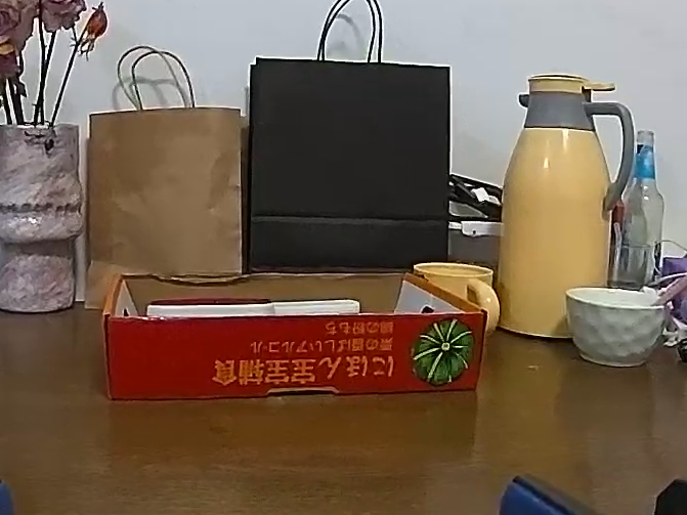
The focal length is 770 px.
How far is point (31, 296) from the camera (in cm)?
94.2
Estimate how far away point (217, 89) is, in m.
1.01
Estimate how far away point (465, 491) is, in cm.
45.5
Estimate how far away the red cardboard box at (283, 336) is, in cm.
65.4
